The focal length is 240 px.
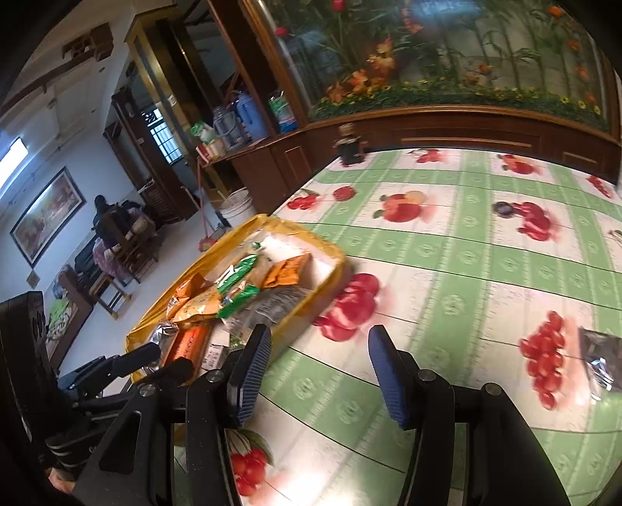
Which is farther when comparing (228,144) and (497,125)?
(228,144)

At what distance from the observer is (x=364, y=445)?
145mm

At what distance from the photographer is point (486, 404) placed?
51 mm

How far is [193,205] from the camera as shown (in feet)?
10.822

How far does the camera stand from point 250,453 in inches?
6.41

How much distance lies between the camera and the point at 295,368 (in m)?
0.218

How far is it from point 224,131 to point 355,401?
5.615ft

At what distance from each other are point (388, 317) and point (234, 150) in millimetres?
1667

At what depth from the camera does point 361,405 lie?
17.0cm

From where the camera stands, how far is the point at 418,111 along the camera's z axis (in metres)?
0.847

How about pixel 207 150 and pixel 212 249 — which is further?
pixel 207 150

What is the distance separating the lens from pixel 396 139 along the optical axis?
103.2cm

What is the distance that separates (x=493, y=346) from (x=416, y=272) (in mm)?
118

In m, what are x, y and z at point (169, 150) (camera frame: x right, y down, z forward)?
(-3.007, -2.409, 3.761)

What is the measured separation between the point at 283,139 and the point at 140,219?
2464 mm

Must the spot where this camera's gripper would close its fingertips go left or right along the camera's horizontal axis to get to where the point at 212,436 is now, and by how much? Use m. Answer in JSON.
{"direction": "left", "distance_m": 0.029}

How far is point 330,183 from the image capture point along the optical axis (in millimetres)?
475

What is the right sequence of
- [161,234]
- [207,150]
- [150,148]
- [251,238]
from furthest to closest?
[161,234] > [150,148] > [207,150] > [251,238]

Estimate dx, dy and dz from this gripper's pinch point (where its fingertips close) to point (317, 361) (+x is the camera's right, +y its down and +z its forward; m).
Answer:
(-0.001, 0.051, 0.086)

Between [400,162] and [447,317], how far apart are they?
0.367 m

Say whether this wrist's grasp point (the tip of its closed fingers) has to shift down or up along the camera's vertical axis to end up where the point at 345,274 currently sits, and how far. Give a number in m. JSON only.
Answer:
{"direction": "up", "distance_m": 0.030}

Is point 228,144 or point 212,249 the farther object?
point 228,144

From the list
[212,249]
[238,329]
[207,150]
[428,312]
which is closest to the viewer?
[428,312]

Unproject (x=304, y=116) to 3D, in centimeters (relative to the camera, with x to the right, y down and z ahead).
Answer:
(-7.3, -88.9, 120.6)

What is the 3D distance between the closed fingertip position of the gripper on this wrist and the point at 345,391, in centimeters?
9.1

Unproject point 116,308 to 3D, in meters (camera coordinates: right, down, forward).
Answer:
(-2.552, 0.508, 2.222)

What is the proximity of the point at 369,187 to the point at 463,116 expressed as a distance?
845mm
